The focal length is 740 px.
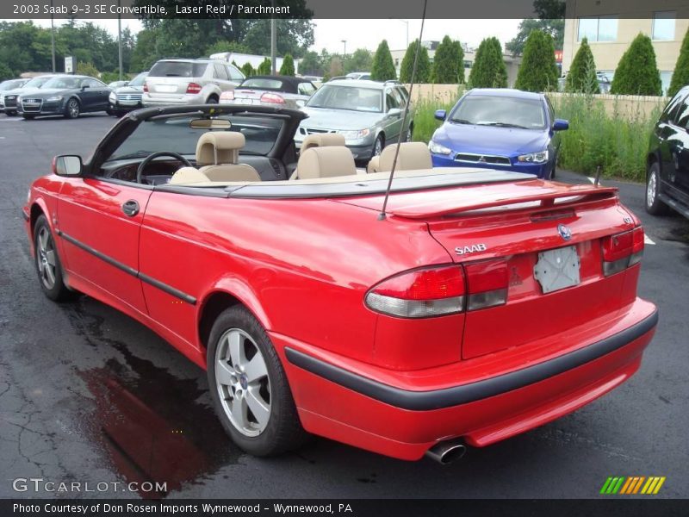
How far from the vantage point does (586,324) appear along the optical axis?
311 centimetres

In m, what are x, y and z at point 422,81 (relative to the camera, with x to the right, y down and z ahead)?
(2.86, -6.49, 27.02)

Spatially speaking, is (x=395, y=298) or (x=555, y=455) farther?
(x=555, y=455)

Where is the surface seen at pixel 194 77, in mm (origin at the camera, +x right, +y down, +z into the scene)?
(-4459, -5378, 21859)

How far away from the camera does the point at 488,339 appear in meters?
2.73

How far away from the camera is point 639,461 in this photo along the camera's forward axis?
10.8ft

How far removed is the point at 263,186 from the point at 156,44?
246 feet

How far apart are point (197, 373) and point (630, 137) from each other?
11.3 metres

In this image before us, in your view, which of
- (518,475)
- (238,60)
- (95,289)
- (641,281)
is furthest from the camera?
(238,60)

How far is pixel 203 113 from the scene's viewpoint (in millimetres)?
4648

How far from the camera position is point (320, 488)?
9.87 feet

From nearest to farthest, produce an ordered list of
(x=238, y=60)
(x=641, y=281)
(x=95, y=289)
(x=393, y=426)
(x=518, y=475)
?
(x=393, y=426) < (x=518, y=475) < (x=95, y=289) < (x=641, y=281) < (x=238, y=60)

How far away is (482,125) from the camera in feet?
37.9

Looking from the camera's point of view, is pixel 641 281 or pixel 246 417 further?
pixel 641 281

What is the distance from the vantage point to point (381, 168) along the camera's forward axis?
4266mm

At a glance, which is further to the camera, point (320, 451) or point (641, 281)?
point (641, 281)

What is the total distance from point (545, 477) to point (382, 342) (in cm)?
111

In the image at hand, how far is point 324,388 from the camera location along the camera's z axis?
2.74 m

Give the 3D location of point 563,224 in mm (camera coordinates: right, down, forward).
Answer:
(891, -138, 2996)

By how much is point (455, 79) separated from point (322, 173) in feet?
74.0

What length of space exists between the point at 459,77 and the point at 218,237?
21543mm

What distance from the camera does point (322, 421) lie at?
2812 millimetres

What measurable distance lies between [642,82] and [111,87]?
70.8ft
